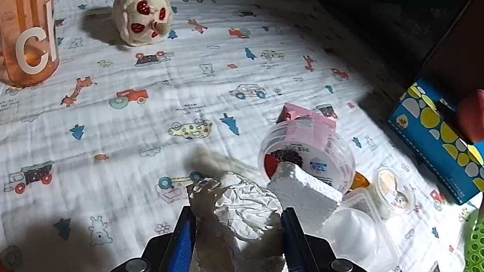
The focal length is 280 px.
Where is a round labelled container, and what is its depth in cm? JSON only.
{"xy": [305, 142], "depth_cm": 22.3}
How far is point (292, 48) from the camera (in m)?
0.487
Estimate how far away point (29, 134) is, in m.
0.226
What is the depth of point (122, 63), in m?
0.328
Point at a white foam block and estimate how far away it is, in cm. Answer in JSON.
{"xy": [312, 199], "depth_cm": 22.1}
